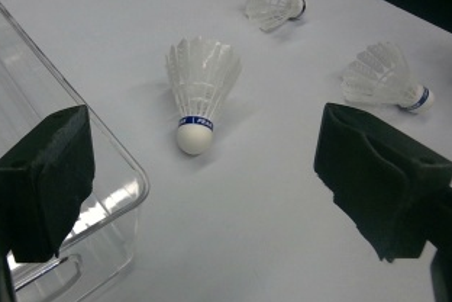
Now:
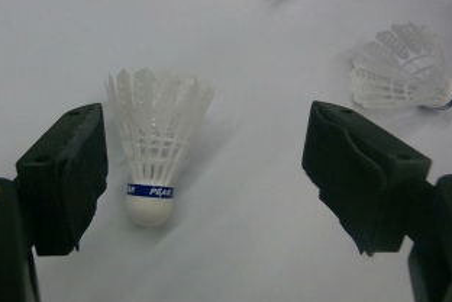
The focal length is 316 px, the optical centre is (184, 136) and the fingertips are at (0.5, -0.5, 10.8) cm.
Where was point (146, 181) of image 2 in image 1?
[194, 114]
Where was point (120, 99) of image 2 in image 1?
[179, 59]
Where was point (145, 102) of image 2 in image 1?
[197, 59]
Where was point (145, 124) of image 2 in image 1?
[197, 73]
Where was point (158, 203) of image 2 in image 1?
[203, 130]
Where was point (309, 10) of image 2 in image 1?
[306, 47]
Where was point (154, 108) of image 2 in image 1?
[204, 62]
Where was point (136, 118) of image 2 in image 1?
[191, 70]
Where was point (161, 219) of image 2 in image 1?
[202, 148]
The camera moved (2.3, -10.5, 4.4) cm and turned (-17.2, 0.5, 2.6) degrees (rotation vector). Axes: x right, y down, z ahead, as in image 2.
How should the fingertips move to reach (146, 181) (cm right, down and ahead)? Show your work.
Match in image 1: (194, 114)
Lens distortion: small
Without the rotation = (194, 114) rotated by (17.2, -0.5, -2.6) degrees = (188, 13)
Disparity in y = 13 - 181 = -168 px
Pixels from centre = 13 - 136 = -123 px
Depth = (focal length × move down - pixels from centre × move ahead) / disparity = (316 × (-10.5) - (-123) × 4.4) / (-168) = (-3318 - (-541.2)) / (-168) = -2776.8 / (-168) = 16.5 cm
Right of the camera = (x - centre x) × depth / focal length = (146 - 184) × 16.5 / 316 = -2.0 cm
Down from the camera = (y - centre y) × depth / focal length = (181 - 136) × 16.5 / 316 = 2.3 cm
Offset = (right, down, depth) - fingertips = (-2.0, 2.3, 16.5) - (0.5, -0.5, 10.8) = (-2.5, 2.8, 5.7) cm
Would closing now pinch that exact spot? no
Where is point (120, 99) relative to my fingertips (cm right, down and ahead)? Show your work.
Match in image 1: (179, 59)
Lens distortion: small
Without the rotation = (179, 59) rotated by (17.2, -0.5, -2.6) degrees = (169, -53)
Disparity in y = -53 - 99 = -152 px
Pixels from centre = -53 - 136 = -189 px
Depth = (focal length × move down - pixels from centre × move ahead) / disparity = (316 × (-10.5) - (-189) × 4.4) / (-152) = (-3318 - (-831.6)) / (-152) = -2486.4 / (-152) = 16.4 cm
Right of the camera = (x - centre x) × depth / focal length = (120 - 184) × 16.4 / 316 = -3.3 cm
Down from the camera = (y - centre y) × depth / focal length = (99 - 136) × 16.4 / 316 = -1.9 cm
Offset = (right, down, depth) - fingertips = (-3.3, -1.9, 16.4) - (0.5, -0.5, 10.8) = (-3.8, -1.4, 5.6) cm
Would closing now pinch that exact spot? no
